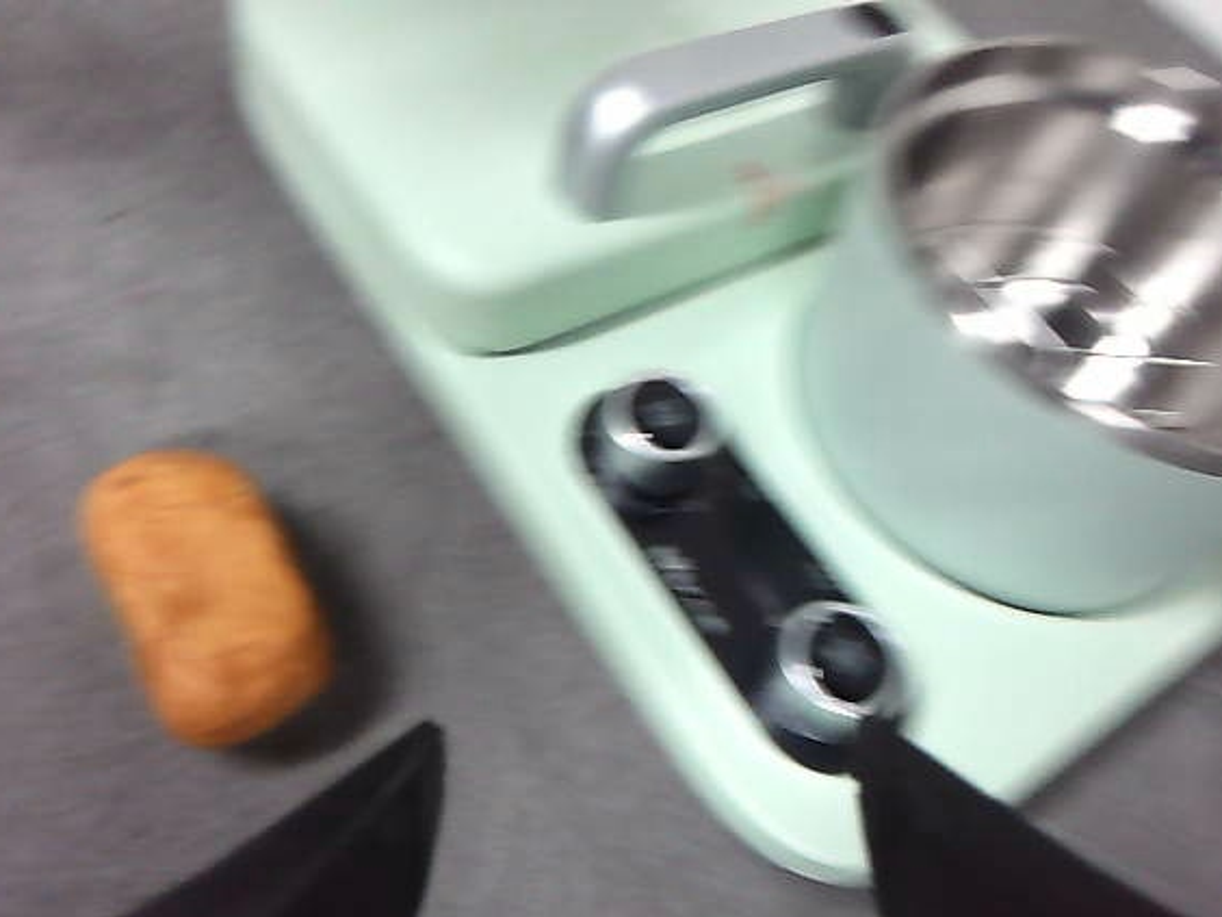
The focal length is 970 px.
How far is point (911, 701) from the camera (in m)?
0.274
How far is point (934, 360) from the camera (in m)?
0.250
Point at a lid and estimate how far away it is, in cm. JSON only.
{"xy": [430, 107], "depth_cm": 30.9}
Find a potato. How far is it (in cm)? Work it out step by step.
Location: (189, 553)
Endpoints: (150, 452), (264, 728)
Size in the image = √((264 − 150)² + (728 − 452)²) = 299 px
Physical size ≈ 8.8 cm
Depth = focal length × physical size / size in the image = 970 × 8.8 / 299 = 28.5 cm
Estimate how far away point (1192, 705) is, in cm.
35.8
